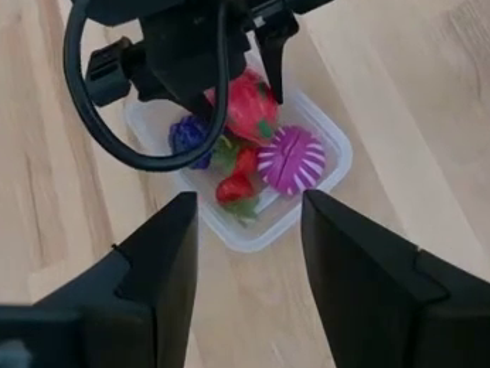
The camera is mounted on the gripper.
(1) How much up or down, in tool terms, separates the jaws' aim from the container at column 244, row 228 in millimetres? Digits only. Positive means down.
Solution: +154
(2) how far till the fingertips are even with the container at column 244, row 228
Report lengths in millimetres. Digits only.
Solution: 233
